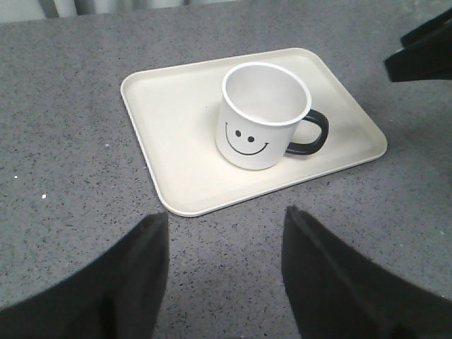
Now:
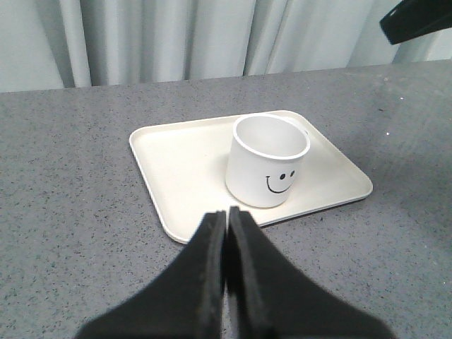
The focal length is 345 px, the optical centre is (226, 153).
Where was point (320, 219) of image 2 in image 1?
[327, 183]
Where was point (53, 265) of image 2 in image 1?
[45, 239]
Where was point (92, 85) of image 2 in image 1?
[78, 13]
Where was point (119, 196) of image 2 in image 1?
[111, 158]
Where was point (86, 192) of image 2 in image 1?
[76, 153]
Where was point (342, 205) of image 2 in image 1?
[352, 168]
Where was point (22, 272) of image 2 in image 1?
[14, 247]
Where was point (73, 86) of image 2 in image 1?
[55, 15]
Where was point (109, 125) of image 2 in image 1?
[98, 68]
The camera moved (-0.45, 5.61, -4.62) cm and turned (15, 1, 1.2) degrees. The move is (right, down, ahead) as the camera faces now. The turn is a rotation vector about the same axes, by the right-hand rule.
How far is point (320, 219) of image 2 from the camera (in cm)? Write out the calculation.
In image 1: (327, 183)
Lens distortion: small
Without the rotation = (327, 183) rotated by (-15, -1, -1.2) degrees = (328, 276)
Parallax in y = 276 - 219 = 57 px
Pixels from centre = 276 - 153 = 123 px
Depth = (focal length · move down - pixels from centre · move ahead) / parallax = (345 · 5.61 - 123 · (-4.62)) / 57 = (1935.45 - (-568.26)) / 57 = 2503.71 / 57 = 43.9 cm
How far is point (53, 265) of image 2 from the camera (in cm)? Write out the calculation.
In image 1: (45, 239)
Lens distortion: small
Without the rotation = (45, 239) rotated by (-15, -1, -1.2) degrees = (19, 350)
Parallax in y = 350 - 265 = 85 px
Pixels from centre = 350 - 153 = 197 px
Depth = (focal length · move down - pixels from centre · move ahead) / parallax = (345 · 5.61 - 197 · (-4.62)) / 85 = (1935.45 - (-910.14)) / 85 = 2845.59 / 85 = 33.5 cm
